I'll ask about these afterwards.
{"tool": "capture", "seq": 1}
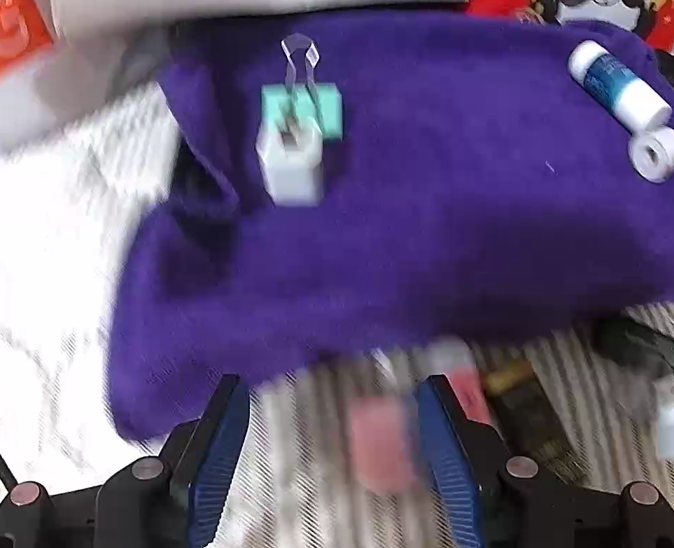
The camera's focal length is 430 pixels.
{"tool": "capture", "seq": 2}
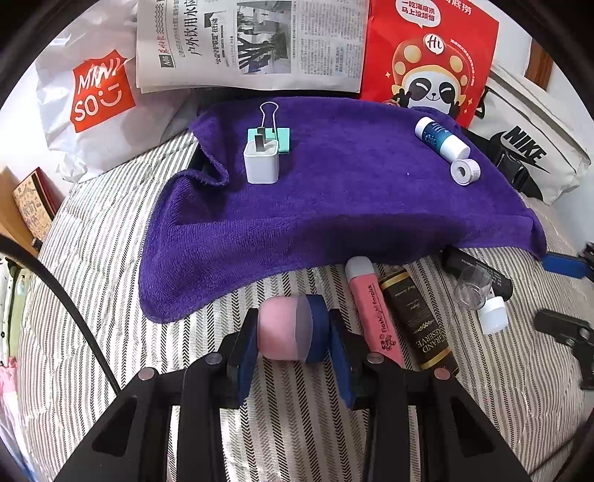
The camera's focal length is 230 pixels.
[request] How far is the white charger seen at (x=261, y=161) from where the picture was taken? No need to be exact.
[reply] roughly 160 mm
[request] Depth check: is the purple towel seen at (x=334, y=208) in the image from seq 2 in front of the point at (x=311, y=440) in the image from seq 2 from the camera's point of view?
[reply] nope
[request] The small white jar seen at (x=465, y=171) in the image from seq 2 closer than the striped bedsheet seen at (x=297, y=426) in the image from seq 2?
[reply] nope
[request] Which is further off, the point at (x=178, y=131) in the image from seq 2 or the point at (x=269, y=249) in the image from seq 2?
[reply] the point at (x=178, y=131) in the image from seq 2
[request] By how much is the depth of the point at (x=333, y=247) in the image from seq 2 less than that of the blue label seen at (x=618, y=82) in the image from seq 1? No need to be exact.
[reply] 92 mm
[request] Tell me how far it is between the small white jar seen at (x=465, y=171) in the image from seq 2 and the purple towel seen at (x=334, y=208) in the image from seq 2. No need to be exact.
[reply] roughly 171 mm
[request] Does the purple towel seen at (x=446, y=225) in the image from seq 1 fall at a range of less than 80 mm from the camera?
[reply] nope
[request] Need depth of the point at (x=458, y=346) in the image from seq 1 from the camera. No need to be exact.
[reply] roughly 156 mm
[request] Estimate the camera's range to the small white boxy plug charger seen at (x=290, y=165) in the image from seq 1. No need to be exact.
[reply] roughly 184 mm
